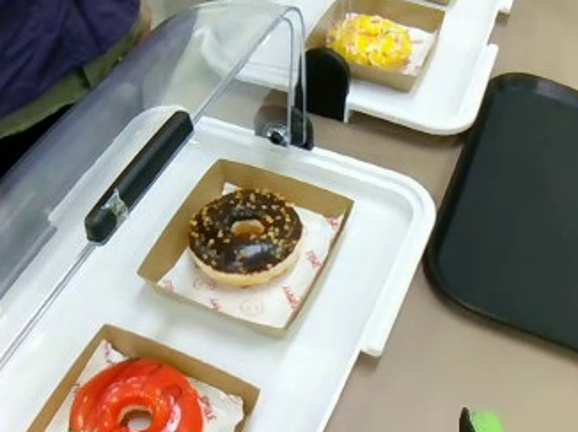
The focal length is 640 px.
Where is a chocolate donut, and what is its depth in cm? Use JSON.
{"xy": [245, 234], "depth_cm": 51.5}
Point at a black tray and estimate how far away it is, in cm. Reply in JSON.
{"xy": [564, 239], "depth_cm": 53.9}
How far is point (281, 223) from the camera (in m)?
0.521
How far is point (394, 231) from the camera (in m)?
0.540
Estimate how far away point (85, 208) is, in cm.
33.3
